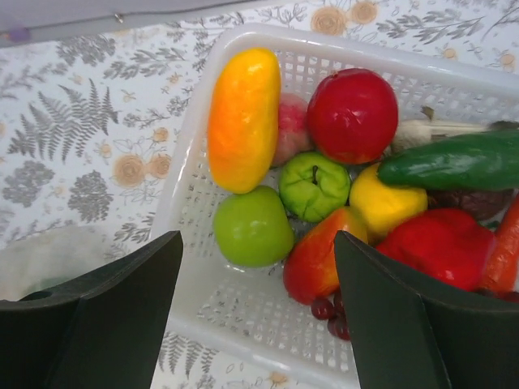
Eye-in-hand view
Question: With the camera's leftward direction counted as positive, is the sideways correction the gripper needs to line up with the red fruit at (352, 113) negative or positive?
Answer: negative

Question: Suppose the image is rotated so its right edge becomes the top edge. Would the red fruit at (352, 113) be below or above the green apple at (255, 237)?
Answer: above

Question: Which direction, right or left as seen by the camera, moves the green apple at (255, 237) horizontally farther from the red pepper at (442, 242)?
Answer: left

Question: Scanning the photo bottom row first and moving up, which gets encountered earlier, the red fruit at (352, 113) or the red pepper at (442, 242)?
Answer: the red pepper

